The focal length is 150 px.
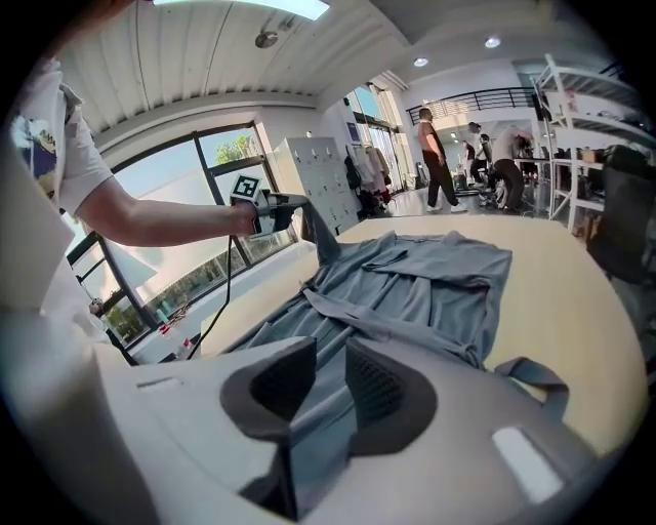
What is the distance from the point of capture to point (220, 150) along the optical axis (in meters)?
1.699

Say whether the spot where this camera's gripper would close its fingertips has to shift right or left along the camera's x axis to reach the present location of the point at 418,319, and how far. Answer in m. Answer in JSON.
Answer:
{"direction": "right", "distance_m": 0.144}

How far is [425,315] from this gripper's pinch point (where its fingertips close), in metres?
0.192

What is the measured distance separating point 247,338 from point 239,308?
19.9 centimetres

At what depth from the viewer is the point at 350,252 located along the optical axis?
54.4cm

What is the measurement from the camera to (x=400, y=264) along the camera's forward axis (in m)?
0.376

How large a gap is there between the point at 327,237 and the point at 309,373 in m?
0.436

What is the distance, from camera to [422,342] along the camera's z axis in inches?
6.70

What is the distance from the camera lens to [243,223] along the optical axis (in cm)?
33.1

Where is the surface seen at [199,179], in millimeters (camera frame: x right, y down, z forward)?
(-1800, -1154, 1604)

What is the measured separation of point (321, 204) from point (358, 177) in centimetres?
123.2

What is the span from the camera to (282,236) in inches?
103.68

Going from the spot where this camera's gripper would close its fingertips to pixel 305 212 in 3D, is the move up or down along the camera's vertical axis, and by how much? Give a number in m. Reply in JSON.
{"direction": "up", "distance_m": 0.199}

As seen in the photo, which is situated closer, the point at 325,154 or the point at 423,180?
the point at 325,154

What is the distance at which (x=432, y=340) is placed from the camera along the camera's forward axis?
0.549 ft

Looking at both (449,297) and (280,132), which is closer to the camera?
(449,297)

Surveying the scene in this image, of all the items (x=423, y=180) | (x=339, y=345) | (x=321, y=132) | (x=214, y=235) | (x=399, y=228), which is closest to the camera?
(x=339, y=345)

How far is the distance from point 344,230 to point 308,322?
89.28 inches

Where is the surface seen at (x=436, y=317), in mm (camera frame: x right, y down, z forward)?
(164, 83, 205)

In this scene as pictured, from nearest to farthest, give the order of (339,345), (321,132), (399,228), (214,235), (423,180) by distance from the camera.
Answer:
(339,345), (214,235), (399,228), (321,132), (423,180)

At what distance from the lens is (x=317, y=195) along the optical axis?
6.645ft

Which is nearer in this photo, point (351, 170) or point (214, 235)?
point (214, 235)

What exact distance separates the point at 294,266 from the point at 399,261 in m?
0.405

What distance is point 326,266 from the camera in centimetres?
50.2

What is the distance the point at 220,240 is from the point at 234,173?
3.311 feet

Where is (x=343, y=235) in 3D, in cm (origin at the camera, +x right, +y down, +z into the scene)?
(7.5, -14.9, 81.0)

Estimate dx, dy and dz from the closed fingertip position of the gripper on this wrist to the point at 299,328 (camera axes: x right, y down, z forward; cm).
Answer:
(-5.0, 7.2, 17.4)
